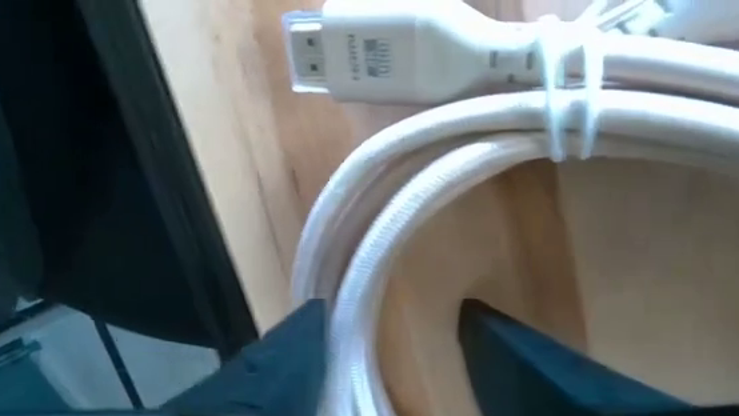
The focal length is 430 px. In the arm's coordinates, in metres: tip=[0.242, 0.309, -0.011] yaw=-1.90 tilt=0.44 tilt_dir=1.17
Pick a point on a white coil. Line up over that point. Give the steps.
White coil: at (358, 307)
Going straight down, the gripper lands at: (401, 313)
Error right in the image ≈ -0.003 m
Error up in the image ≈ 0.011 m
Image right, in the arm's axes = (cos(yaw), sin(yaw)) = (cos(-1.90), sin(-1.90)) = (-0.323, -0.946)
Image up, in the arm's axes = (-sin(yaw), cos(yaw)) = (0.946, -0.323)
Move = error right × image right + error up × image up = -0.003 × (-0.323, -0.946) + 0.011 × (0.946, -0.323) = (0.011, -0.001) m
Target = tip + move = (0.242, 0.309) + (0.011, -0.001) = (0.253, 0.308) m
Length of the move = √(0.011² + (-0.001)²) = 0.011 m
Lined up already (within 0.02 m)? 0.011 < 0.02, so yes
